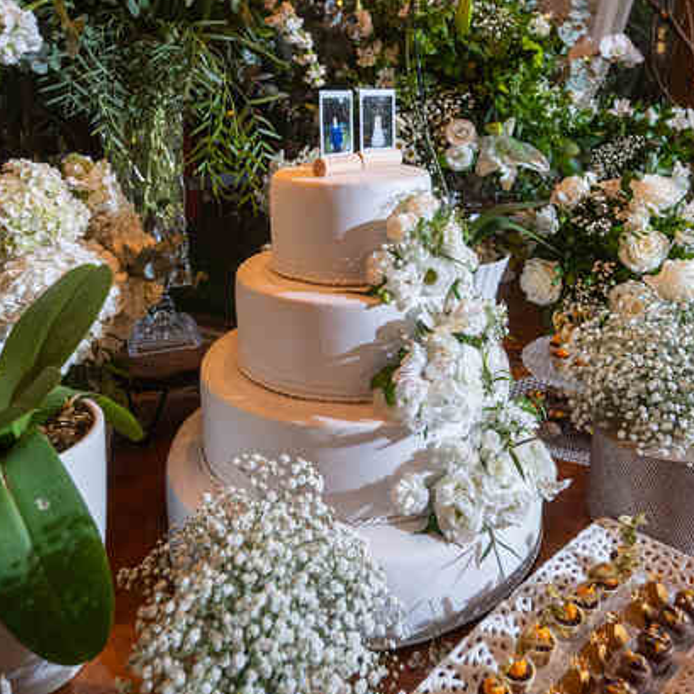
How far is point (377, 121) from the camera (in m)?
0.93
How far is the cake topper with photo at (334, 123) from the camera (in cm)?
89.4
